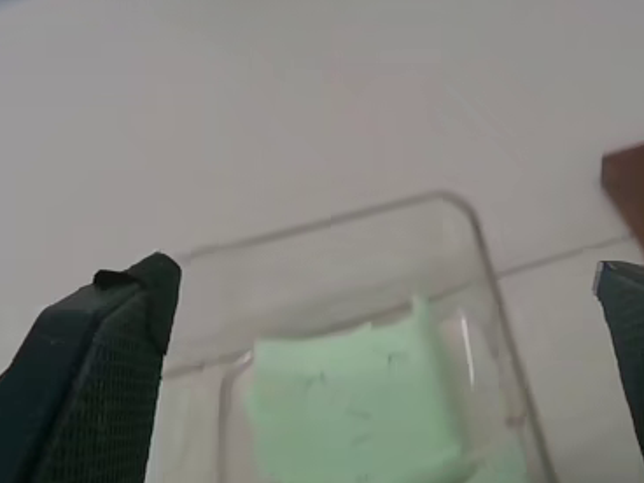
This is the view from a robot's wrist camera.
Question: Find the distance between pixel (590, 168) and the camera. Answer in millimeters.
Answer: 257 millimeters

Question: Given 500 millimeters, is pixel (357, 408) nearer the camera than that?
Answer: Yes

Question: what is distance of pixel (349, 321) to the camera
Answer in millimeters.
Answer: 241 millimeters

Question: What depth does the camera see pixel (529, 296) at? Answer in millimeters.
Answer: 230 millimeters

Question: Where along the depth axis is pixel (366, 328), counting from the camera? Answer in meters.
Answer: 0.235 meters

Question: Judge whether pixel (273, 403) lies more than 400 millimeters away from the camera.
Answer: No

